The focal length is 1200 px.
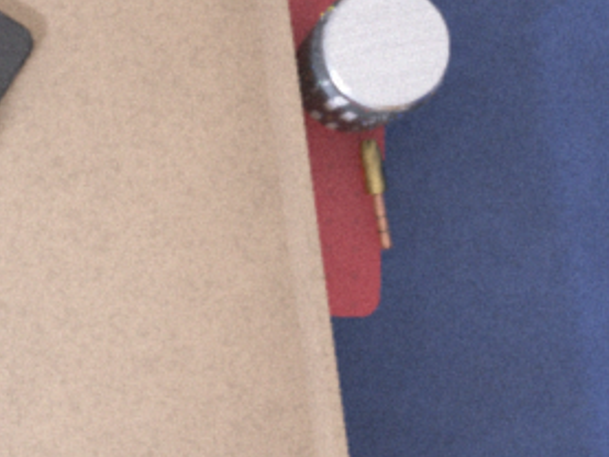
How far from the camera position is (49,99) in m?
0.629

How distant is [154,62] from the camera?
63.7 centimetres

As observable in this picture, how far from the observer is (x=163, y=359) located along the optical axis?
63.7 centimetres

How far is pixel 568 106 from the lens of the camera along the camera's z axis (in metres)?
0.671

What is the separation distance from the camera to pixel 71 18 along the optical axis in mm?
631

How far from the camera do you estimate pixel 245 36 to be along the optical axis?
0.644 metres

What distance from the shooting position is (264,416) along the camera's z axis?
644 millimetres
